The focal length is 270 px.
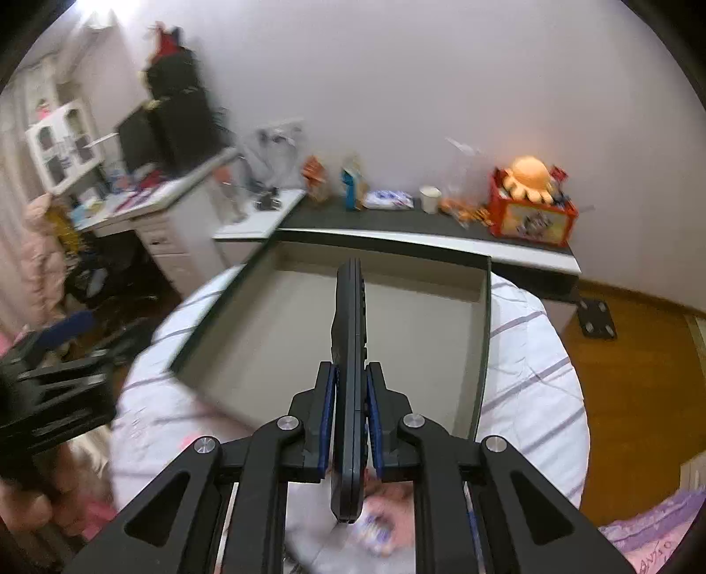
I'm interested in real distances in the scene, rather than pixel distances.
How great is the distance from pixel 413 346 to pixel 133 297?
1.917 metres

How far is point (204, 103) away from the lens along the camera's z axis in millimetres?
844

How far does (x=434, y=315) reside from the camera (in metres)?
0.290

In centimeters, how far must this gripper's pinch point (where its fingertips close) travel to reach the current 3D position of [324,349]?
15.4

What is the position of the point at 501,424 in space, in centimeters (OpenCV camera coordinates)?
(13.8, 11.0, 19.9)

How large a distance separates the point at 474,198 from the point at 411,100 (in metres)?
0.463

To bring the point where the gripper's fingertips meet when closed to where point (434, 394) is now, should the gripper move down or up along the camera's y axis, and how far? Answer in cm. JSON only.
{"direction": "down", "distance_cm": 4.8}

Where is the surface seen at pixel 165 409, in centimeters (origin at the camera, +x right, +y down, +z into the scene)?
(-21.6, 12.6, 25.2)

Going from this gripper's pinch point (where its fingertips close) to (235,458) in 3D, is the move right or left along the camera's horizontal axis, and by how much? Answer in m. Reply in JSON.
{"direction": "left", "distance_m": 0.032}

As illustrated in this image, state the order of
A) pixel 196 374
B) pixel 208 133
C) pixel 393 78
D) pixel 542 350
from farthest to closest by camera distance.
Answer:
pixel 208 133 → pixel 393 78 → pixel 196 374 → pixel 542 350

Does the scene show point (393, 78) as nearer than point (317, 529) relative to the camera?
No

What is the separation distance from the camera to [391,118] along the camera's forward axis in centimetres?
85.7

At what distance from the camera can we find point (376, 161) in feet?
3.340

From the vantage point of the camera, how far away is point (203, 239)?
1023mm

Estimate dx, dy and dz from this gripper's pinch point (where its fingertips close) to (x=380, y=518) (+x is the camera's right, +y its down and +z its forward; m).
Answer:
(0.023, 0.122, 0.024)

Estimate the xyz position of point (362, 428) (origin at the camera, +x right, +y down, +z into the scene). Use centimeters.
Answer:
(0.5, 4.2, 8.4)

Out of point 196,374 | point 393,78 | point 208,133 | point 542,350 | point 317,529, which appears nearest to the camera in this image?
point 317,529

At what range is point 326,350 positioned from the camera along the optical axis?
28.1cm

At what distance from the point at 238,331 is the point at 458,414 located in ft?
0.861

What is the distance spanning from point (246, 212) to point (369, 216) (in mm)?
551

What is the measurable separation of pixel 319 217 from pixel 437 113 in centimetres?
63.7

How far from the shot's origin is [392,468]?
2.40 inches

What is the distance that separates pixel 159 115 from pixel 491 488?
1.268 metres

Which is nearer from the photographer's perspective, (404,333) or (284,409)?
(284,409)

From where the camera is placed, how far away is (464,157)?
2.566 ft

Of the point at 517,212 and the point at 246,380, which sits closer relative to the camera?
the point at 246,380

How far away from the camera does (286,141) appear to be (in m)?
1.029
